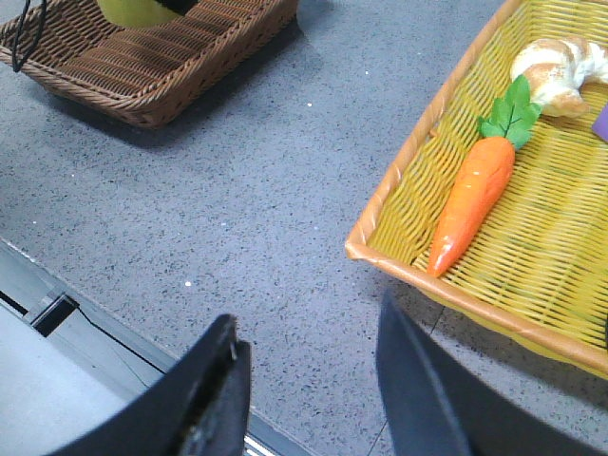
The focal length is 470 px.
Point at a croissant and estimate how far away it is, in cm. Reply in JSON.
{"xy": [556, 71], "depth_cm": 41.8}
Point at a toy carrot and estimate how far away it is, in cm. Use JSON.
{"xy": [472, 195], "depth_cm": 35.9}
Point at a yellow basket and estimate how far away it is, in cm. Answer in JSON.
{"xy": [408, 142], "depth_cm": 36.3}
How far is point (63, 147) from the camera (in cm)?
48.1
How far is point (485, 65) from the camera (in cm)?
43.8
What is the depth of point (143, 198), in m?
0.430
